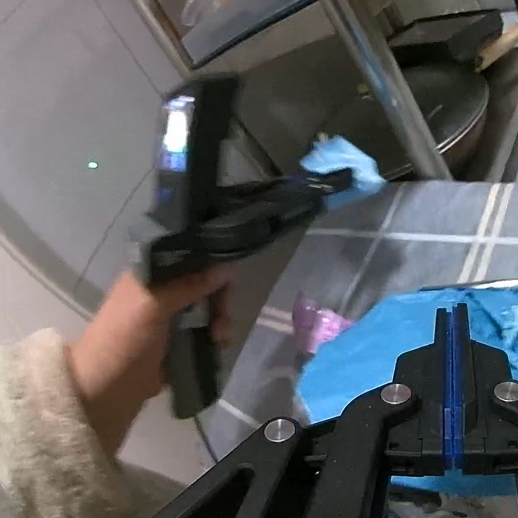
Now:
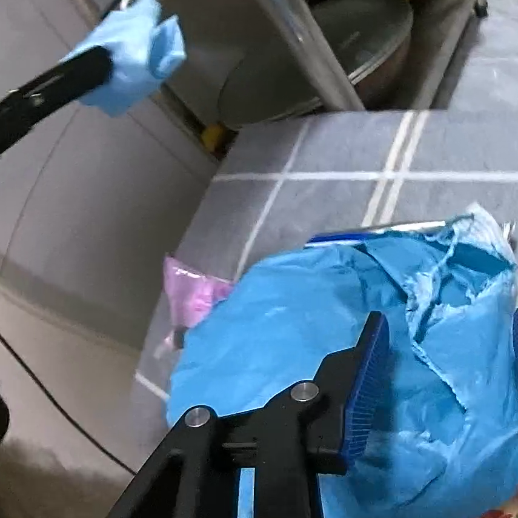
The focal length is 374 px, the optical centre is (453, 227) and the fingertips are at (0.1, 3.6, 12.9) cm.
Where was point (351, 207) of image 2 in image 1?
[447, 265]
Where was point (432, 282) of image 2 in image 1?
out of view
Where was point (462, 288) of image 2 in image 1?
out of view
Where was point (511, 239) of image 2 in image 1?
out of view
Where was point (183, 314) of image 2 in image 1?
[311, 343]
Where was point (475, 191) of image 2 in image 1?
out of view
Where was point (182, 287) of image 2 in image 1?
[311, 320]
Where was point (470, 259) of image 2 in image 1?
out of view
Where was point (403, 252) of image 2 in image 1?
[500, 299]
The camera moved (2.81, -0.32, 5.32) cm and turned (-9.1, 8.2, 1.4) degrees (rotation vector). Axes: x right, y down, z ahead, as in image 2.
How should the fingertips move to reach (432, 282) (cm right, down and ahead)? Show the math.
In image 1: out of view, so can't triangulate
Depth ~ 13.5 cm
Right of the camera = (x - centre x) * depth / focal length = (432 - 453) * 13.5 / 374 = -0.8 cm
Down from the camera = (y - centre y) * depth / focal length = (282 - 227) * 13.5 / 374 = 2.0 cm
From the fingertips = (right, down, depth) - fingertips = (-0.8, 2.0, 13.5) - (0.1, 3.6, 12.9) = (-0.9, -1.6, 0.6) cm
If I closed now, would that point be between the fingertips? maybe
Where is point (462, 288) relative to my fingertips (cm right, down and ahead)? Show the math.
In image 1: out of view, so can't triangulate
Depth ~ 13.9 cm
Right of the camera = (x - centre x) * depth / focal length = (462 - 453) * 13.9 / 374 = 0.3 cm
Down from the camera = (y - centre y) * depth / focal length = (288 - 227) * 13.9 / 374 = 2.3 cm
From the fingertips = (right, down, depth) - fingertips = (0.3, 2.3, 13.9) - (0.1, 3.6, 12.9) = (0.2, -1.3, 1.0) cm
If I closed now, would that point be between the fingertips? maybe
